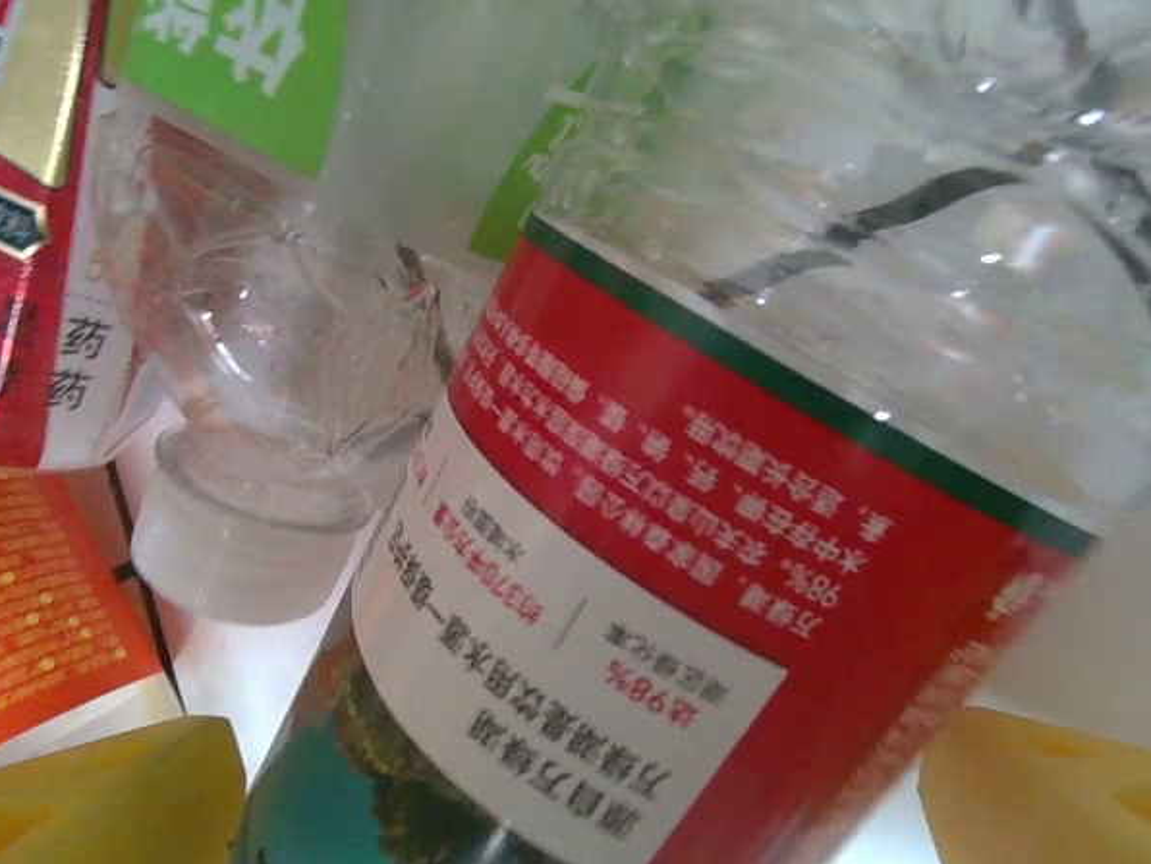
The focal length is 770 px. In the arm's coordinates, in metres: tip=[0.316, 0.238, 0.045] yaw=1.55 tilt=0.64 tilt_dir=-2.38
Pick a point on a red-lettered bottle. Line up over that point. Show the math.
Red-lettered bottle: pixel (810, 387)
Going straight down, the gripper lands at: (580, 753)
Error right in the image ≈ 0.032 m
Error up in the image ≈ 0.041 m
Image right, in the arm's axes = (cos(yaw), sin(yaw)) = (cos(1.55), sin(1.55)) = (0.021, 1.000)
Image up, in the arm's axes = (-sin(yaw), cos(yaw)) = (-1.000, 0.021)
Move = error right * image right + error up * image up = 0.032 * (0.021, 1.000) + 0.041 * (-1.000, 0.021) = (-0.040, 0.033) m
New position = tip + move = (0.316, 0.238) + (-0.040, 0.033) = (0.276, 0.271) m
Distance to move = sqrt((-0.040)^2 + 0.033^2) = 0.052 m
Lined up before the move (within 0.02 m)? 0.052 >= 0.02, so no
